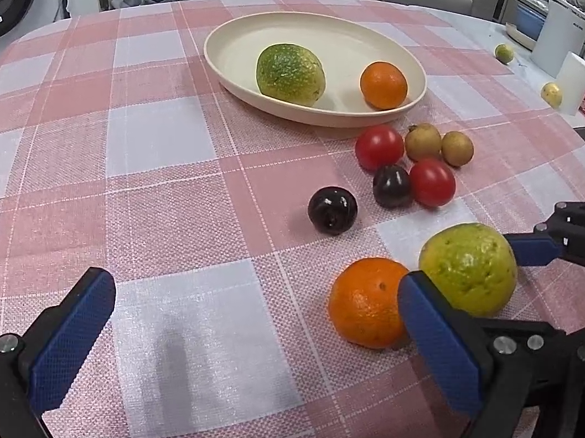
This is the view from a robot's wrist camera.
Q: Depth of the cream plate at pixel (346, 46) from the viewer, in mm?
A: 330 millimetres.
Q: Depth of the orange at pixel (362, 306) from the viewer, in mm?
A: 121 millimetres.
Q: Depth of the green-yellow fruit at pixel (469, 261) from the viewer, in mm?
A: 112 millimetres.
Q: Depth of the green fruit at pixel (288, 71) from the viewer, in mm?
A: 216 millimetres.
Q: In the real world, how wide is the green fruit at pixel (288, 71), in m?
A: 0.048 metres.
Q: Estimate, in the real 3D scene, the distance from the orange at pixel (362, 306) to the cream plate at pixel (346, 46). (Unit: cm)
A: 28.3 centimetres.
